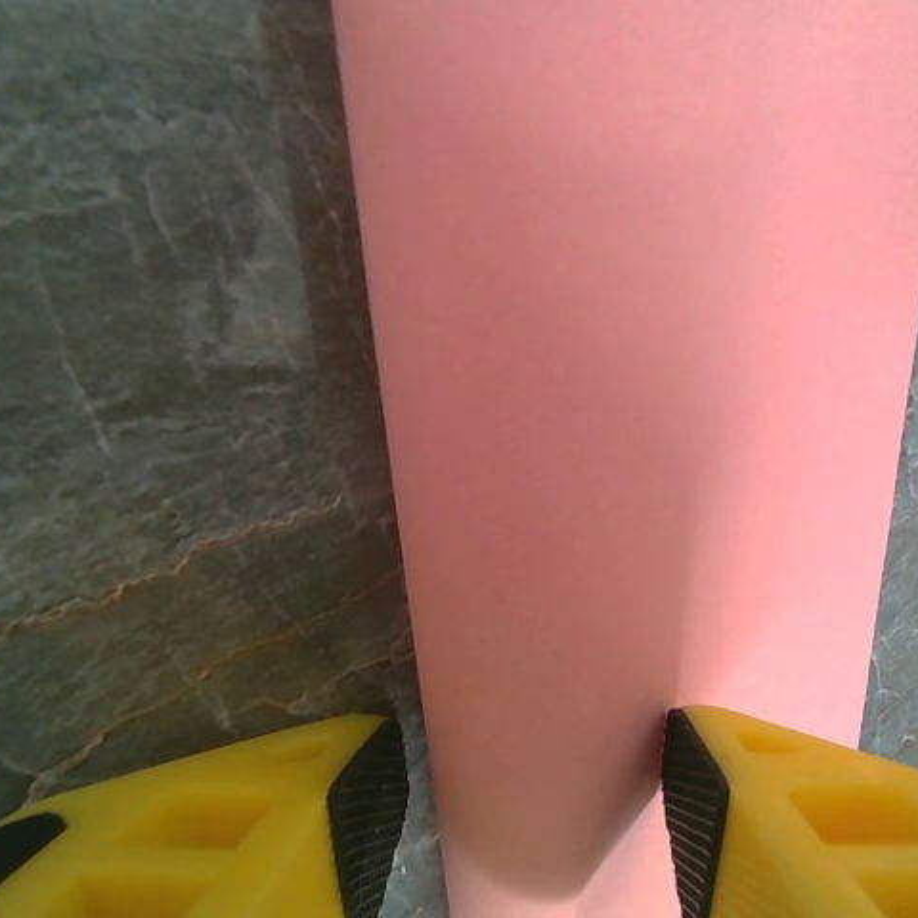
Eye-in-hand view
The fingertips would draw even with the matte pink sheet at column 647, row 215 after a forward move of 0.01m.
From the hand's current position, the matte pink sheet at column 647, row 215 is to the right.
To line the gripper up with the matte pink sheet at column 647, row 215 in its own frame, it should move 0.01m right and 0.06m up.
